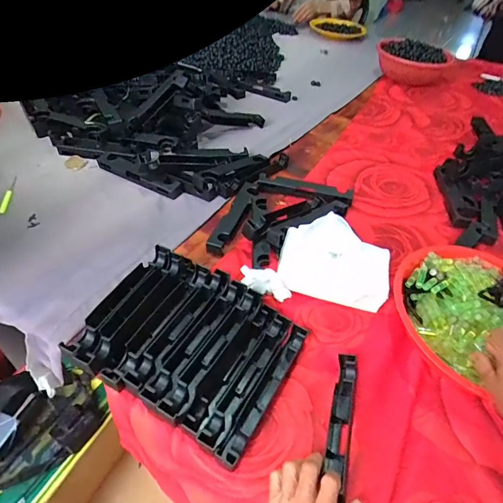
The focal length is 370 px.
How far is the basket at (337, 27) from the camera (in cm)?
163.7
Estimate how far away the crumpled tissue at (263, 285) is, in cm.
55.9
